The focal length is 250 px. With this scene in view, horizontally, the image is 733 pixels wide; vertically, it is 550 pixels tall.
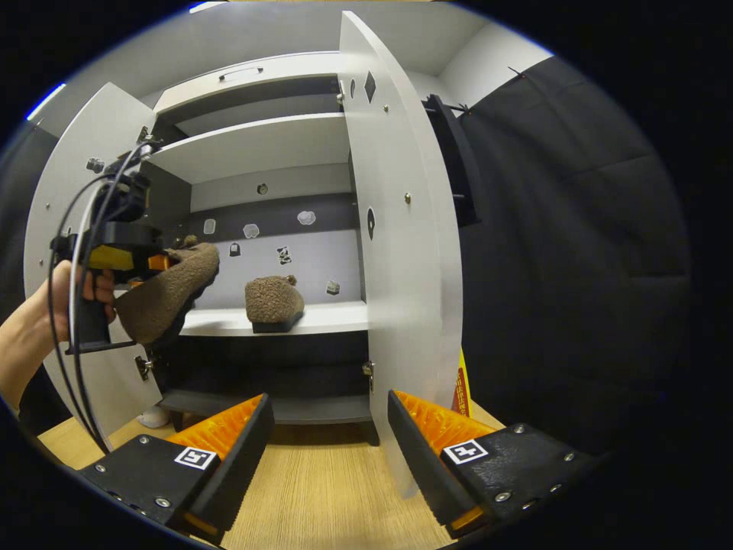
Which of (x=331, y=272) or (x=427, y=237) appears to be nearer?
(x=427, y=237)

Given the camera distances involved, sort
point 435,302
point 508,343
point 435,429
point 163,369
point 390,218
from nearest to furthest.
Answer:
point 435,429, point 435,302, point 390,218, point 163,369, point 508,343

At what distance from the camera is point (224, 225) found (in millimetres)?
603

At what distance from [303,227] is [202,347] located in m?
0.513

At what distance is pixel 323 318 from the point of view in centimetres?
42.7

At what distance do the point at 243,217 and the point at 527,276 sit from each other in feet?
3.273

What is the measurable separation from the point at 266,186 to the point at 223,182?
0.148 meters

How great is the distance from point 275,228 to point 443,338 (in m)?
0.616

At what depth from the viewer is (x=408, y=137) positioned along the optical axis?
0.419ft

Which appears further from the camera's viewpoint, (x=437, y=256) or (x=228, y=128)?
(x=228, y=128)

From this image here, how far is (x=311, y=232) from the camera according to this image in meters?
0.650

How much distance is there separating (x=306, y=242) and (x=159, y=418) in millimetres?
683

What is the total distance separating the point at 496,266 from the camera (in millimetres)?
886

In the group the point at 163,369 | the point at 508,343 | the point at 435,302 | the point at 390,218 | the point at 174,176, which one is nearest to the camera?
the point at 435,302

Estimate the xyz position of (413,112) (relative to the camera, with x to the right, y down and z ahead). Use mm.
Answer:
(35, -113, 116)

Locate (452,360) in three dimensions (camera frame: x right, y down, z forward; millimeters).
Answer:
(51, 54, 124)

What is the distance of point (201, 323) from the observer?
0.382m

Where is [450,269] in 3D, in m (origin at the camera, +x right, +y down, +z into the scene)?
(0.044, -0.003, 0.121)

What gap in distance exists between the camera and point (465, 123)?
0.892 meters

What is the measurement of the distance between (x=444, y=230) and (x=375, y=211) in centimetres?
14.8

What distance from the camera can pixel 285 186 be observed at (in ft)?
2.068

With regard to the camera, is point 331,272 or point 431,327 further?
point 331,272

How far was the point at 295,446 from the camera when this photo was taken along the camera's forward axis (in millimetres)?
391
